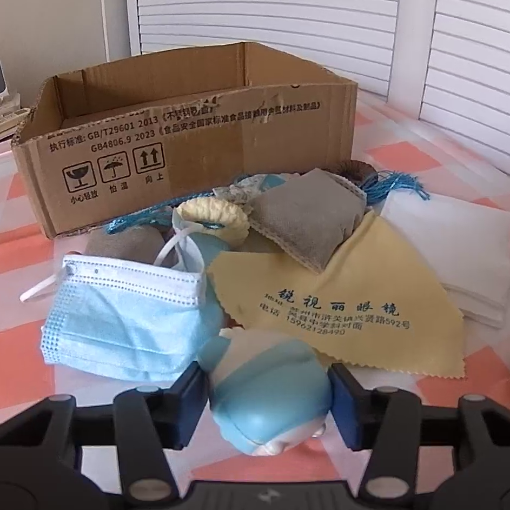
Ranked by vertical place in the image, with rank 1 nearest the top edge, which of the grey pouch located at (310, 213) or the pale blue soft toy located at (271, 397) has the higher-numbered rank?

the pale blue soft toy

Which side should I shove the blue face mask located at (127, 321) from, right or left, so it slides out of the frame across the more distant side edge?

left

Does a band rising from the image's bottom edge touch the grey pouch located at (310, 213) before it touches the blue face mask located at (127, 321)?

no

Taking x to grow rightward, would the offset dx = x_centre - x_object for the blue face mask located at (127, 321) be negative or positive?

positive

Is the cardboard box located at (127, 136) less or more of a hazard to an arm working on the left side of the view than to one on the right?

more

